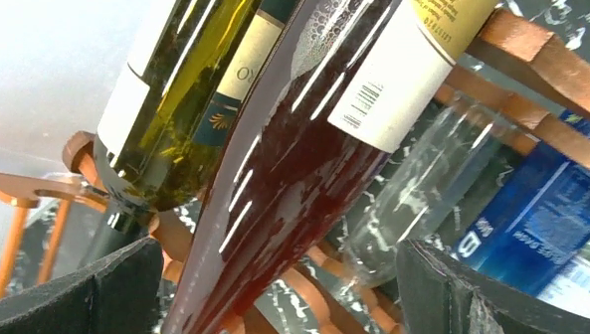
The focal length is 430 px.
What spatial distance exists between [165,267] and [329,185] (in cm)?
12.9

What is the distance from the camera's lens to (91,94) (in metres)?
0.62

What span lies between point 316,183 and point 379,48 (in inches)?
2.41

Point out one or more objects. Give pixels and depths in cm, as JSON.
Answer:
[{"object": "green wine bottle", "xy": [178, 93], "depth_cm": 23.7}, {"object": "red wine bottle", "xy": [297, 173], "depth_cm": 18.8}]

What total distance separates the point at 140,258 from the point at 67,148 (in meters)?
0.23

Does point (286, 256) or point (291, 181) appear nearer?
point (291, 181)

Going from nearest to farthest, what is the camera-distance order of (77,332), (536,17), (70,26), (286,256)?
1. (77,332)
2. (286,256)
3. (536,17)
4. (70,26)

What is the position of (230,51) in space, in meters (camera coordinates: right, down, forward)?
(-0.034, -0.061, 0.233)

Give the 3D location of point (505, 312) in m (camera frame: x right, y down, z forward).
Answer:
(0.040, 0.028, 0.079)

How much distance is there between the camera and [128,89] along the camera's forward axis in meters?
0.24

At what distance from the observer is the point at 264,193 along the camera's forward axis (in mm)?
194

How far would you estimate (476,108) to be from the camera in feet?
1.24

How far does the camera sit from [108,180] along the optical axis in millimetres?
262

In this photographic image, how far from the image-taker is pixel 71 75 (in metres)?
0.58

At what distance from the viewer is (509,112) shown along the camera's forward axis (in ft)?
0.92

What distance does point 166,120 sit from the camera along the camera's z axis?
24.1cm

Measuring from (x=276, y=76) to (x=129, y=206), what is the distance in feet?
0.47

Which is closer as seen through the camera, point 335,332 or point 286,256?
point 286,256
